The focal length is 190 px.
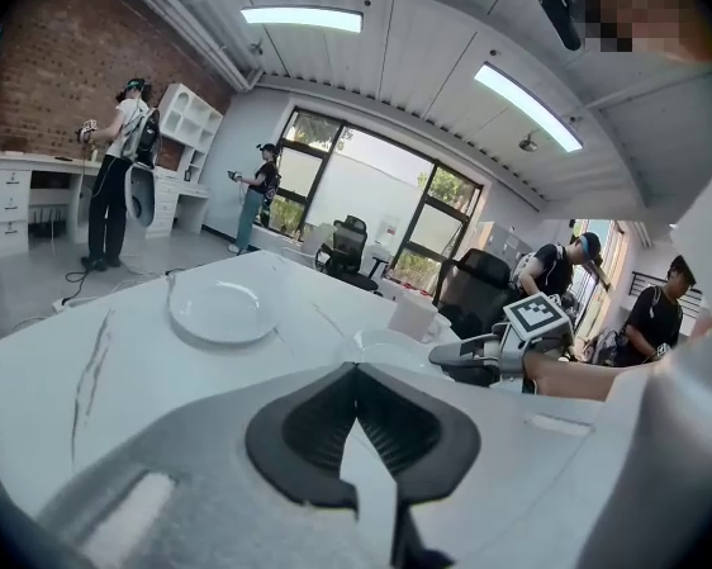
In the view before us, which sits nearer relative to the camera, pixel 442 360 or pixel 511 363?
pixel 511 363

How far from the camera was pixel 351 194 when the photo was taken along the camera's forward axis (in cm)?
287.4

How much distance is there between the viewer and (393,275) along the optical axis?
3188 millimetres

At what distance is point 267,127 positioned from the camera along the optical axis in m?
2.29

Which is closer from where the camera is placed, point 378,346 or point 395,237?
point 378,346

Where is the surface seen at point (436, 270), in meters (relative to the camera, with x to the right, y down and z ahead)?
(1.402, -0.231, 3.186)

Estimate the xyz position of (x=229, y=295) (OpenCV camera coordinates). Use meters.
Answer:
(-0.210, 0.022, 0.286)

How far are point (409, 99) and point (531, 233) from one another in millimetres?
3058

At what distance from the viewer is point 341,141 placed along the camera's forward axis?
2653 mm

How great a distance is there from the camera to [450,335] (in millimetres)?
571

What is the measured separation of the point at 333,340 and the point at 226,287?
0.21 m

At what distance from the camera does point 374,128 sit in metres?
2.49

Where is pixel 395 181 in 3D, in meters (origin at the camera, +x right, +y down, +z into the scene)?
(0.655, -1.662, 2.817)

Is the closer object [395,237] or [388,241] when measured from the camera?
[388,241]

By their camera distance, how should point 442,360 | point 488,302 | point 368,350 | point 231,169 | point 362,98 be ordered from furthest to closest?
point 231,169
point 362,98
point 488,302
point 368,350
point 442,360

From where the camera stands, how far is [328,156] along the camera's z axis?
8.821ft

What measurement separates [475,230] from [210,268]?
332.7 centimetres

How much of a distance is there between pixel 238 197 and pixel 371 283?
2.48m

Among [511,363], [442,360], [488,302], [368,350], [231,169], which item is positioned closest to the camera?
[511,363]

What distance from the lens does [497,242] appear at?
234.6 centimetres

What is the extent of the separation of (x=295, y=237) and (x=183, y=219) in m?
1.89

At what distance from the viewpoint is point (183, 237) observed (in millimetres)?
2062

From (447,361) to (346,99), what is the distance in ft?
11.17
